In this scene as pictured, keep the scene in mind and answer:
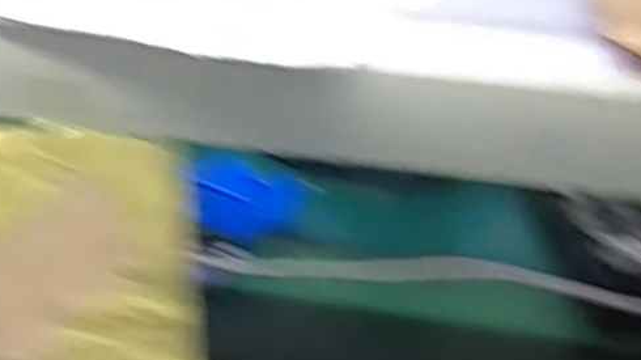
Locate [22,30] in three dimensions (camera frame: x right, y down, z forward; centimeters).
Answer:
(-15.0, -7.5, 41.8)

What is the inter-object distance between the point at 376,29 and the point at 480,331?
80.7 centimetres

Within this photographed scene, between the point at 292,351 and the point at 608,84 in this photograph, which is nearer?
the point at 608,84

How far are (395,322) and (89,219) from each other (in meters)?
0.818

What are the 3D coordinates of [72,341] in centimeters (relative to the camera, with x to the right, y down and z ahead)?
(-14.5, 9.4, 48.2)

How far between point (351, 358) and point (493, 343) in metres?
0.212

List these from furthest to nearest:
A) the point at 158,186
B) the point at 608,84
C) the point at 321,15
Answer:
the point at 321,15 → the point at 158,186 → the point at 608,84

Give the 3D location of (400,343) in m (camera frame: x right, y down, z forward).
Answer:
(0.120, 0.244, 1.217)

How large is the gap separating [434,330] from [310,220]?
0.246 meters

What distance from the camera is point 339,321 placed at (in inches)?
48.27

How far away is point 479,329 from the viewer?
3.832ft

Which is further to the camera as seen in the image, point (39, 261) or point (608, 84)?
point (39, 261)

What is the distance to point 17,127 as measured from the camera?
0.430 meters

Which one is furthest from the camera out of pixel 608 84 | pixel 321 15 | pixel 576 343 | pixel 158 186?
pixel 576 343

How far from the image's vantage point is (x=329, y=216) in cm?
123.6

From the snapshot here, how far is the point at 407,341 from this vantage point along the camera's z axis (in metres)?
1.212

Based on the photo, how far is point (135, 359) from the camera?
1.595 feet

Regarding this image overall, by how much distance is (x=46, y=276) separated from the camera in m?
0.464

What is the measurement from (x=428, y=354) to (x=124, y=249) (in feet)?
2.781

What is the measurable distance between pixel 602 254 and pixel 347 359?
0.406m

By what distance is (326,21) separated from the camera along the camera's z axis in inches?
18.30

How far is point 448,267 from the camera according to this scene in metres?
0.438

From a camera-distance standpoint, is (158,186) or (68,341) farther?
(68,341)
